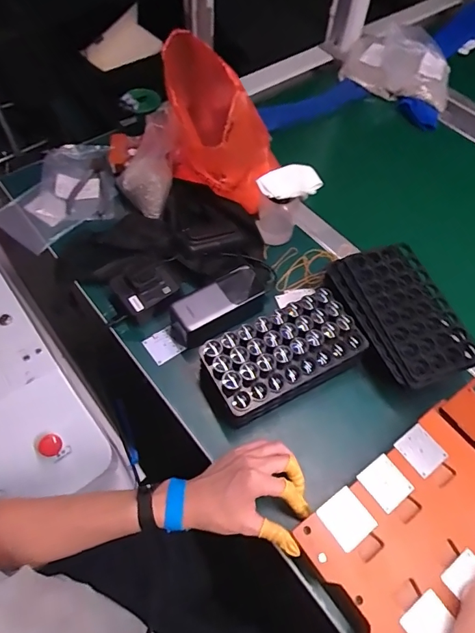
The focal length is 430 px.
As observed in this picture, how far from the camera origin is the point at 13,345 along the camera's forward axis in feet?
1.924

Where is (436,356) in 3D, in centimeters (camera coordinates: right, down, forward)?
(24.2, 4.9, 52.5)

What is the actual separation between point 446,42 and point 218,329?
95.4cm

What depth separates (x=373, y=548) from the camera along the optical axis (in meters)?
0.446

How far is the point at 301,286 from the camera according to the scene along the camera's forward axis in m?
0.649

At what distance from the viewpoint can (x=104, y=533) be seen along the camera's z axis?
45.6 cm

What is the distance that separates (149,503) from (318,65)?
3.160ft

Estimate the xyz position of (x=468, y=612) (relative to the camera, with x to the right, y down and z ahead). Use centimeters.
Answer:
(21.1, 27.0, 39.5)

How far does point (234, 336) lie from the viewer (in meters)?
0.525

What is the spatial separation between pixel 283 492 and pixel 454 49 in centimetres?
108.9

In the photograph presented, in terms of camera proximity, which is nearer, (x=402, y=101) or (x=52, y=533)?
(x=52, y=533)

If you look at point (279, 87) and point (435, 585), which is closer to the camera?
point (435, 585)

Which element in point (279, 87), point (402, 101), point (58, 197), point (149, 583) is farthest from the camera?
point (279, 87)

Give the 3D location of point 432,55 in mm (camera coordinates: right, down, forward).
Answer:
(405, -543, 895)

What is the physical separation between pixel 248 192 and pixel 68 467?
0.473m

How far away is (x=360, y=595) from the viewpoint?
0.422 meters

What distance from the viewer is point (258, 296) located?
576 millimetres

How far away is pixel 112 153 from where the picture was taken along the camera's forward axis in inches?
28.93

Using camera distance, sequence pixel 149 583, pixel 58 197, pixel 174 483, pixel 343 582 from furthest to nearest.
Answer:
pixel 58 197
pixel 149 583
pixel 174 483
pixel 343 582

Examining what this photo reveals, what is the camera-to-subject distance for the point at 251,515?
1.484 feet

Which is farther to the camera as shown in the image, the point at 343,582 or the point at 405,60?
the point at 405,60

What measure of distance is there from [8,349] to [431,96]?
0.907 m

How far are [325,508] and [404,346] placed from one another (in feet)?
0.708
